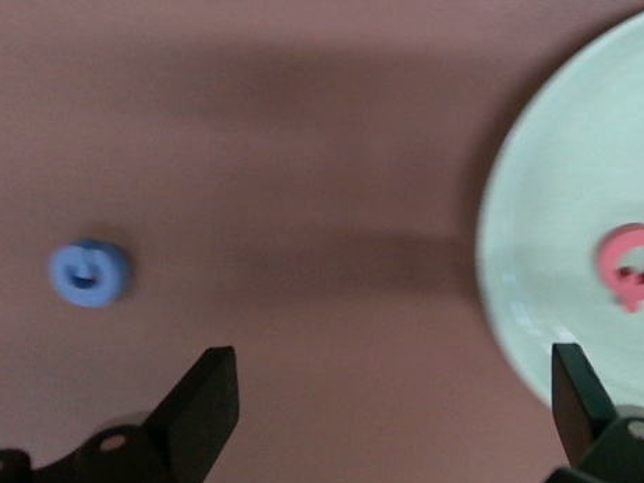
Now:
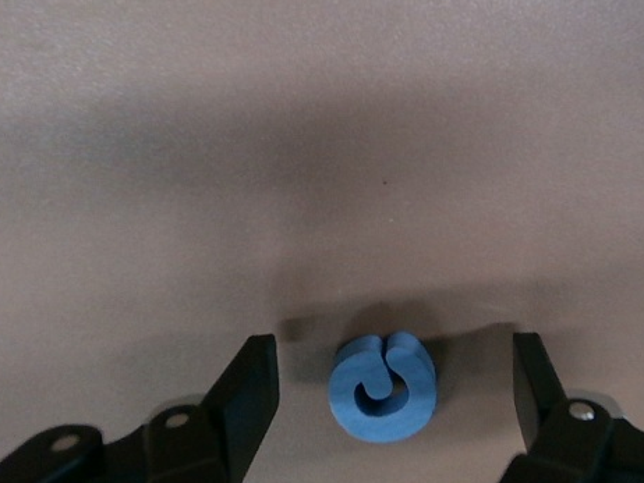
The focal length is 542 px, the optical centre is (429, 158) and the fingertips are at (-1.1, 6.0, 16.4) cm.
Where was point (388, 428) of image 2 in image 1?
[85, 297]
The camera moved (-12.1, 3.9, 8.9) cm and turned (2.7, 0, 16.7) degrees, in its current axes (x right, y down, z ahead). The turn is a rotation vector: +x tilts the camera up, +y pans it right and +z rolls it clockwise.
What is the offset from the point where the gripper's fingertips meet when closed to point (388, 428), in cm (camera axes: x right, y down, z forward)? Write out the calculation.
Same point in image 1: (85, 297)
Lens distortion: small
Corrected for the turn = (85, 297) rotated by (-2.7, 0, -16.7) degrees = (138, 420)
Parallax in x = 138 − 388 = -250 px
Pixels from centre = 138 − 429 = -291 px
Depth = (focal length × move right − pixels from centre × move ahead) ÷ parallax = (542 × (-12.1) − (-291) × 8.9) ÷ (-250) = (-6558.2 − (-2589.9)) ÷ (-250) = -3968.3 ÷ (-250) = 15.9 cm
Right of the camera = (x − centre x) × depth ÷ focal length = (388 − 429) × 15.9 ÷ 542 = -1.2 cm
Down from the camera = (y − centre y) × depth ÷ focal length = (428 − 158) × 15.9 ÷ 542 = 7.9 cm
Offset = (right, down, depth) − fingertips = (-1.2, 7.9, 15.9) − (-1.1, 6.0, 16.4) = (-0.1, 1.9, -0.5) cm
Between the fingers? no
